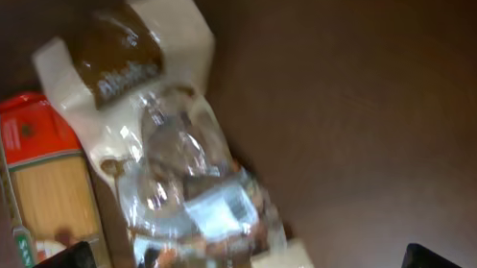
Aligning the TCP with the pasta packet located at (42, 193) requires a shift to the left.
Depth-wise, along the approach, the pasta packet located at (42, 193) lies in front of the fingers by 5.9 inches.
